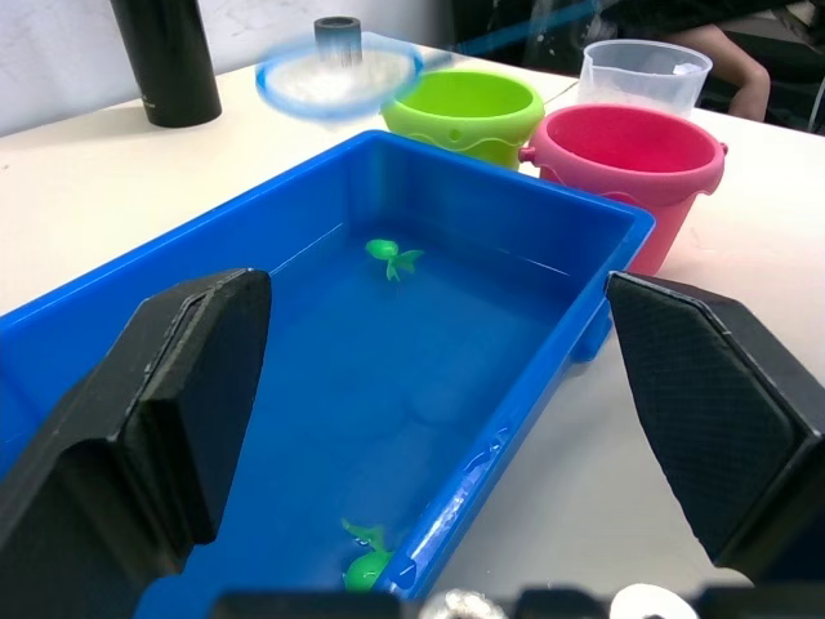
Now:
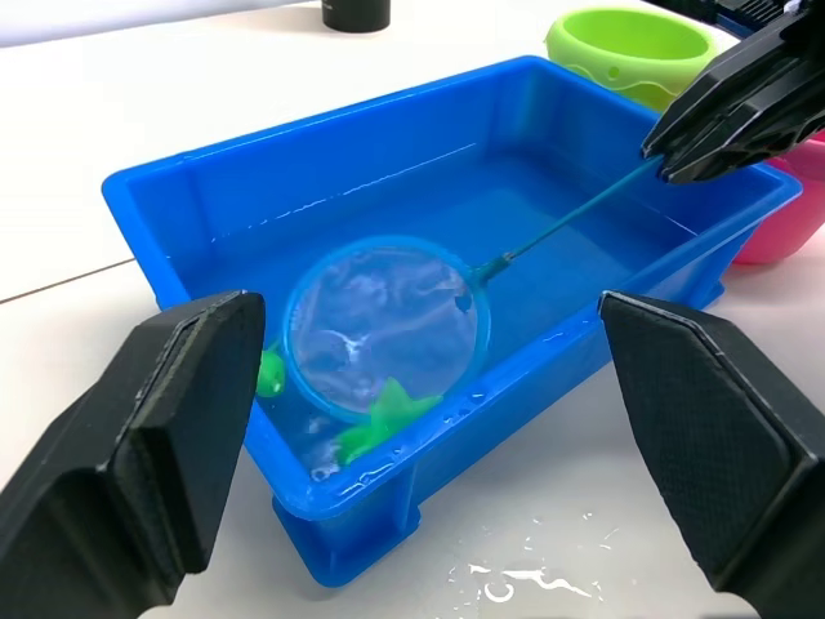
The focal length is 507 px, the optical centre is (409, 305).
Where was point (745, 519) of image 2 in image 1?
on the gripper
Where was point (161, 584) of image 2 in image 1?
on the gripper
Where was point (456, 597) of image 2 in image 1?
out of view
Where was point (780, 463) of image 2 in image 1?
on the gripper
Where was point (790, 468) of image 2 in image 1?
on the gripper
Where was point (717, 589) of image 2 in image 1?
on the gripper
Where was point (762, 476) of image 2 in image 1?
on the gripper
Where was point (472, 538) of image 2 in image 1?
out of view
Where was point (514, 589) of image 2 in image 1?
out of view
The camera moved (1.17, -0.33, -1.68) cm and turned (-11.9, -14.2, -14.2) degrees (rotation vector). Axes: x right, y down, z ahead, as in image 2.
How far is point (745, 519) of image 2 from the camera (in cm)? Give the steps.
Match in image 1: it moves with the camera, so can't triangulate
Estimated depth ≈ 6.0 cm
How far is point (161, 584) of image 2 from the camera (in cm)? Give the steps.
Match in image 1: it moves with the camera, so can't triangulate
Estimated depth ≈ 6.3 cm
